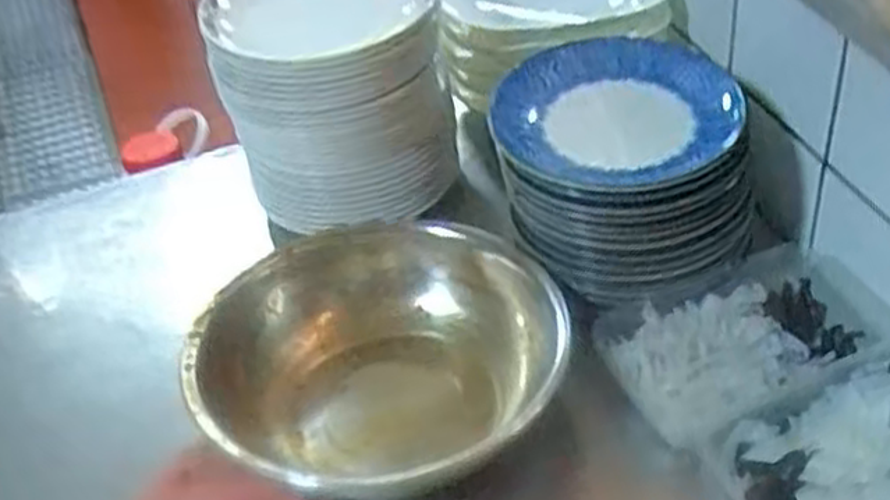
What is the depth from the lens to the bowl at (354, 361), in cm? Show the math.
Edges: (181, 361), (570, 361)
Real size across the view ≈ 30.2 cm
Size in pixels = 570 − 181 = 389 px
Focal length ≈ 1010 px
Distance = focal length × real size / size in pixels = 1010 × 30.2 / 389 = 78.4 cm
